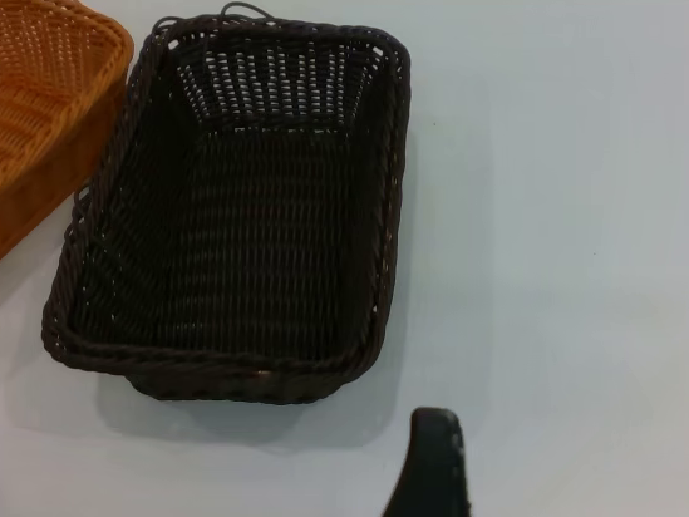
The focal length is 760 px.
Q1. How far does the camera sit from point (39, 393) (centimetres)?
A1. 52.7 cm.

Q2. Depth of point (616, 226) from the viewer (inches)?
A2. 22.6 in.

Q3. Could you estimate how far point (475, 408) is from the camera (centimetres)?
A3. 50.0 cm.

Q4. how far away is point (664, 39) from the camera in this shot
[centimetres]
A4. 68.5 cm.

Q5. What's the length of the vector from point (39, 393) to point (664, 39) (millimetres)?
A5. 594 mm.

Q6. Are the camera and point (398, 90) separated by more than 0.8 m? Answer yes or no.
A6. No.

